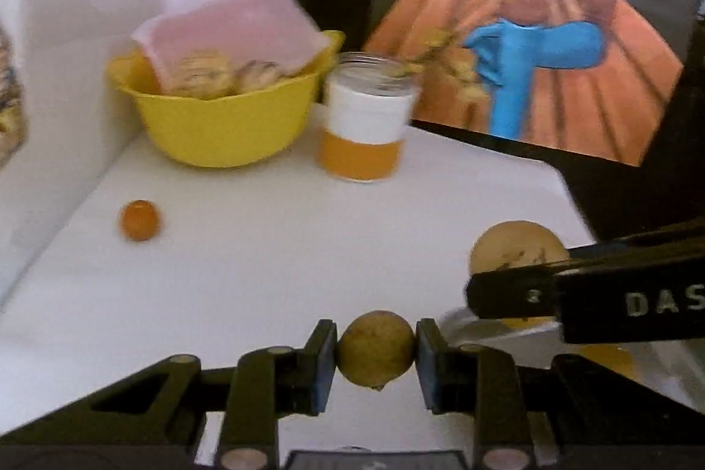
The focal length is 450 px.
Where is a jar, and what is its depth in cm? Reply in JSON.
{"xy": [365, 123], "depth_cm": 37.8}
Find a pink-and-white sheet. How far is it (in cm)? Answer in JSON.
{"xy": [236, 30], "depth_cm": 35.9}
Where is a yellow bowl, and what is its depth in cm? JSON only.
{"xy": [227, 123], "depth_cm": 33.4}
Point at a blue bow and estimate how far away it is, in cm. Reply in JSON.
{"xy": [540, 45], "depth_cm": 67.2}
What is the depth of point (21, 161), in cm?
23.5
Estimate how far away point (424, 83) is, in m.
0.73
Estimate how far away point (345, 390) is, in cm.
24.4
